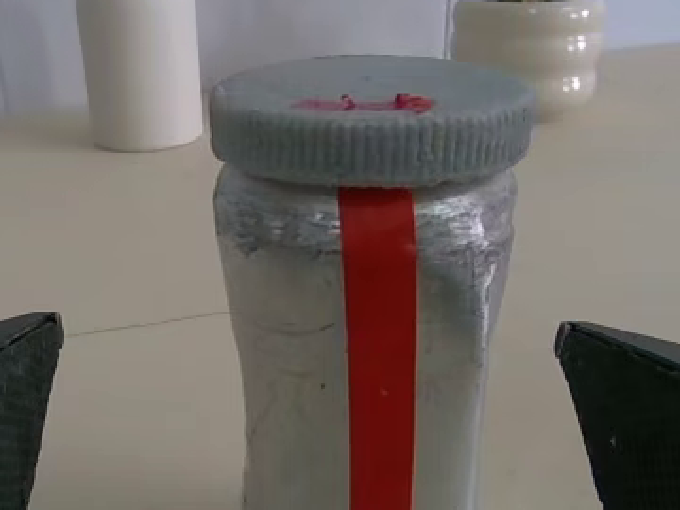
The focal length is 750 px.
Input: does pixel (340, 269) sit closer to the lens than pixel (189, 14) does
Output: yes
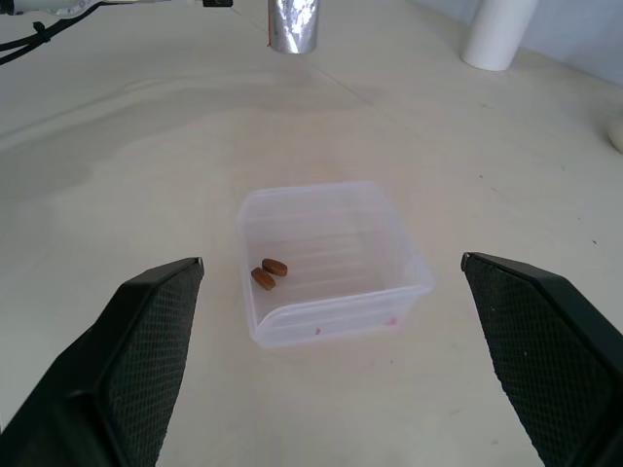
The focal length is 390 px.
Input: does pixel (95, 178) sit closer to the lens than pixel (508, 329) does
Output: no
